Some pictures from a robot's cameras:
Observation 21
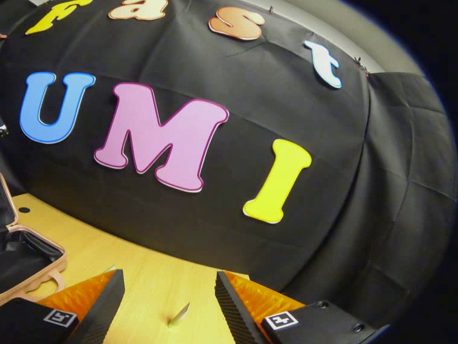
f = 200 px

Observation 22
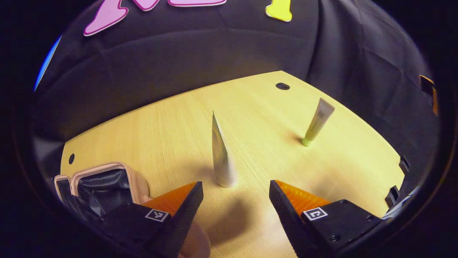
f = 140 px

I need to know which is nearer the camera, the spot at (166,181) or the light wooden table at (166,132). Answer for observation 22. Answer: The spot at (166,181).
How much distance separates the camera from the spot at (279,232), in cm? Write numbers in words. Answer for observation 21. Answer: Sixty-eight centimetres.
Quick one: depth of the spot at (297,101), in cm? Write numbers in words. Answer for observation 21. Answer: Sixty centimetres.
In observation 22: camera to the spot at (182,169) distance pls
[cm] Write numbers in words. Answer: Twenty-five centimetres.
